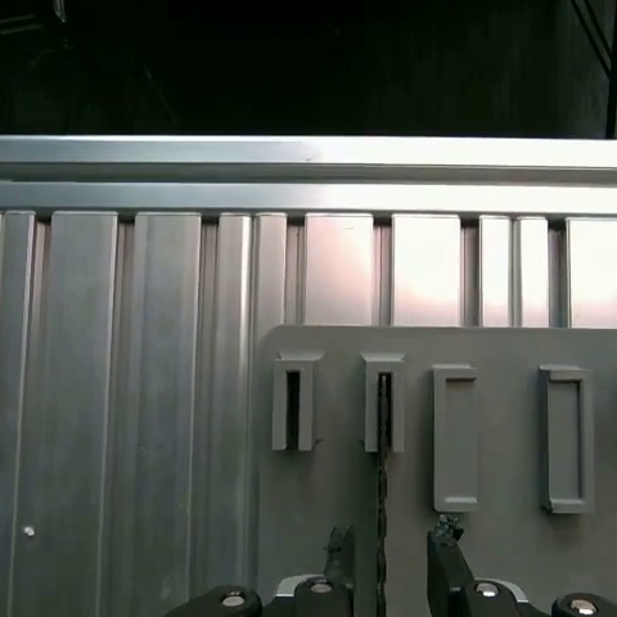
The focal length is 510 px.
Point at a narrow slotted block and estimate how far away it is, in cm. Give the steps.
Position in the image: (567, 418)
Edges: (566, 366), (566, 513)
Span in pixels = 513 - 366 = 147 px
True span ≈ 6.0 cm
Distance = focal length * true span / span in pixels = 510 * 6.0 / 147 = 20.8 cm
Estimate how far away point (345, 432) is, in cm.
22.1
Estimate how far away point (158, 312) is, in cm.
23.1
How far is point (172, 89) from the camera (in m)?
1.06
